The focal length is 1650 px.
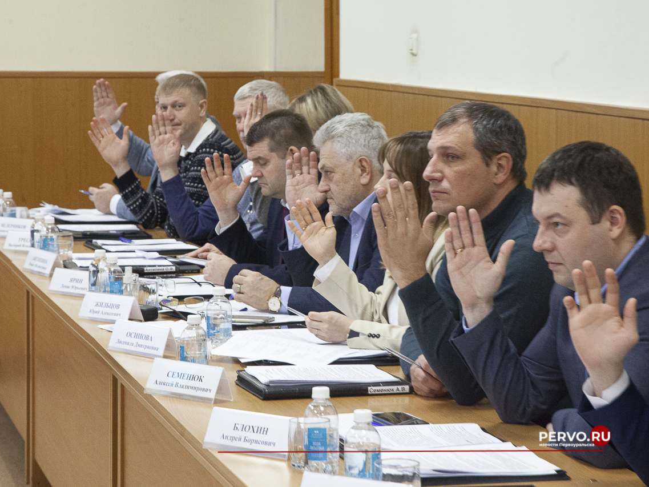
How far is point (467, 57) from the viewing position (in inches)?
295

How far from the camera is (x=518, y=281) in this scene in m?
3.54

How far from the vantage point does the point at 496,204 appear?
13.1 ft

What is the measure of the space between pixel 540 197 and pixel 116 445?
148 cm

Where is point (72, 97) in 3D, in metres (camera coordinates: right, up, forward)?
(-1.93, 1.12, 12.58)

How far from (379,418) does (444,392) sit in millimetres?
385

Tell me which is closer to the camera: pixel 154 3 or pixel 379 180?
pixel 379 180

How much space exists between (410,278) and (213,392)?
0.53 metres

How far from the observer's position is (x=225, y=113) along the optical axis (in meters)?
13.5

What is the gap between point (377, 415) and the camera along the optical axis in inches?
122

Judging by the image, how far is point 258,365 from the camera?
3.80 meters

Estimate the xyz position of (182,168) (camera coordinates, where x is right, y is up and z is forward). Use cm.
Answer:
(-75, 40, 867)

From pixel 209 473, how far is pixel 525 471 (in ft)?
1.86

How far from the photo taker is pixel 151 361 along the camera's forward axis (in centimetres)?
387

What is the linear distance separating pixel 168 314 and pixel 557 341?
6.08 feet

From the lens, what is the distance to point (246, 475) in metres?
2.56

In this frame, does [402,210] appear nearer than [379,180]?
Yes

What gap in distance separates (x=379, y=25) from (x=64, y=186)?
14.4 ft

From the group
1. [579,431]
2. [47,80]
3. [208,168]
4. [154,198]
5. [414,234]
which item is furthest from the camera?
[47,80]

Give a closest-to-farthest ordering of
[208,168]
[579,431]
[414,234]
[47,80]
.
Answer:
[579,431], [414,234], [208,168], [47,80]

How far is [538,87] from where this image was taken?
258 inches

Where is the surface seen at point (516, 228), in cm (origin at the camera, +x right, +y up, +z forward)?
(44, 4, 377)

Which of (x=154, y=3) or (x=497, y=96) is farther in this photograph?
(x=154, y=3)
